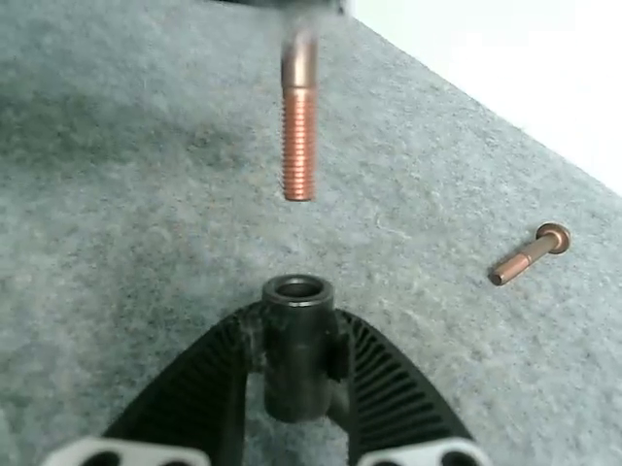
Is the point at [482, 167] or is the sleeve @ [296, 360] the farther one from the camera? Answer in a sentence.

The point at [482, 167] is the farther one.

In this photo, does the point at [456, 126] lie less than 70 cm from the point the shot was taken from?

yes

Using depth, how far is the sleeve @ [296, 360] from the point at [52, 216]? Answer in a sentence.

My estimate is 14.0 cm.

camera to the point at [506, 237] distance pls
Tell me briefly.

About 29.7 cm from the camera.

